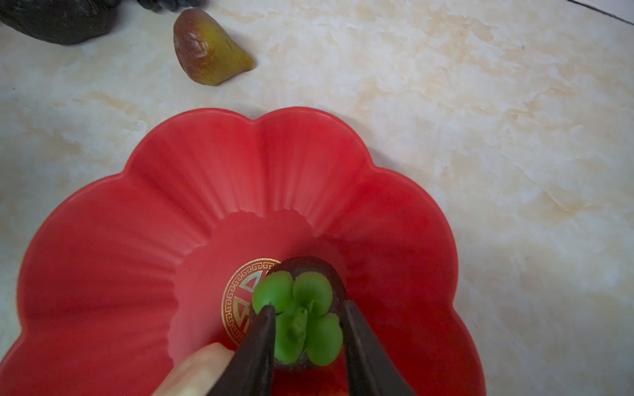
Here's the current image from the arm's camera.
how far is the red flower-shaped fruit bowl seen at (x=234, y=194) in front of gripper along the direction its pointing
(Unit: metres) 0.094
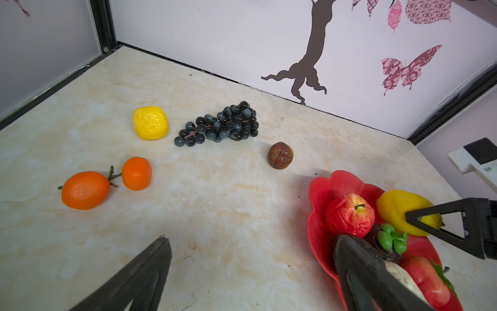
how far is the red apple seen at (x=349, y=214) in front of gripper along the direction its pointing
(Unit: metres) 0.137
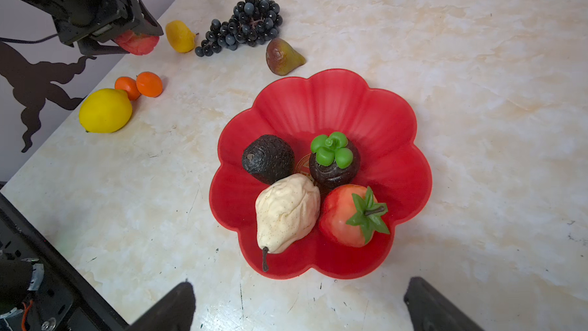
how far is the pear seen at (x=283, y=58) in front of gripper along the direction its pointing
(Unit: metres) 0.336
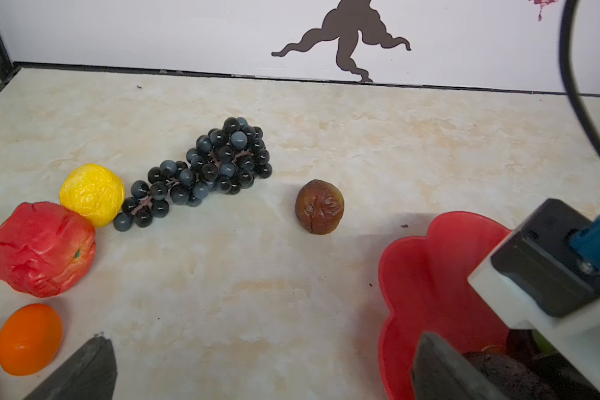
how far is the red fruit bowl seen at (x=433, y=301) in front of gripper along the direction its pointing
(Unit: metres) 0.160
